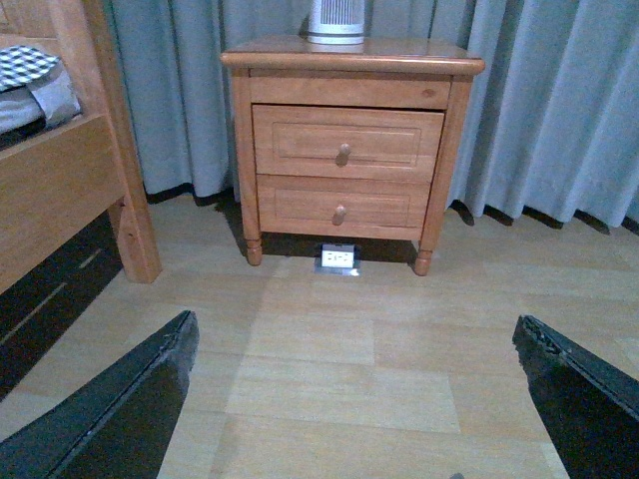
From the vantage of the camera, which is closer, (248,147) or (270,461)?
(270,461)

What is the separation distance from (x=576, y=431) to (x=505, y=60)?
1.06 m

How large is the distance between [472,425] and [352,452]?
0.20 m

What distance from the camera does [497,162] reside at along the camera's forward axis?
1135 millimetres

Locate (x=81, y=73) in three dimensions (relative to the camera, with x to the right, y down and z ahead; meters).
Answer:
(-0.406, -0.293, 0.673)

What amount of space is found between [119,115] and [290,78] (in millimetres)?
328

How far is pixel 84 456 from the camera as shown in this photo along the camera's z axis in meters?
0.06

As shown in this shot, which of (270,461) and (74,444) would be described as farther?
(270,461)

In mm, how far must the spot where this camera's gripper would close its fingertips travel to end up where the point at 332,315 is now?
771

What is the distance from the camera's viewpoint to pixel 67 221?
0.66 m

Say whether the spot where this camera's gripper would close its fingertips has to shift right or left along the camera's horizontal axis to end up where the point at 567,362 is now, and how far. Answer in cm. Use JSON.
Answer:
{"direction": "right", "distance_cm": 4.3}

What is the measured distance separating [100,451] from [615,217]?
55.26 inches

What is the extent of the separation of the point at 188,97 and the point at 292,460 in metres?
0.90

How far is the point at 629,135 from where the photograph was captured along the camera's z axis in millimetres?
1036

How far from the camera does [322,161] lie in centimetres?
84.7

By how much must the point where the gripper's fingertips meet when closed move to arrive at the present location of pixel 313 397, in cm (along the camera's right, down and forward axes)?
(-1.9, 24.1, 58.2)

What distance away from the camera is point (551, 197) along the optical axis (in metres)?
1.18

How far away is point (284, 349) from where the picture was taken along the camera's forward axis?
0.78 m

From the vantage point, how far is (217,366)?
0.74 metres

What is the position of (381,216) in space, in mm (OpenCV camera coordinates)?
(141, -66, 899)

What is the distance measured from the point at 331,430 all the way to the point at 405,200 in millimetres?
491

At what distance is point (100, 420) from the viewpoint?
65 millimetres

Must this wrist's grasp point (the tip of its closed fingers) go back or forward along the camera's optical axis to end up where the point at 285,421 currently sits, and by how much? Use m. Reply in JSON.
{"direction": "forward", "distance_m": 0.542}

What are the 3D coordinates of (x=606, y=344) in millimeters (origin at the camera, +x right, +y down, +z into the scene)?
(589, 204, 808)

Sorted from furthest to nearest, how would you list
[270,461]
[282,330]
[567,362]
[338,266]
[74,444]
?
[338,266], [282,330], [270,461], [567,362], [74,444]

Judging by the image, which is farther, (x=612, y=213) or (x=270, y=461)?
(x=612, y=213)

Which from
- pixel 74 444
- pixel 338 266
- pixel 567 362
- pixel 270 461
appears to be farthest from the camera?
pixel 338 266
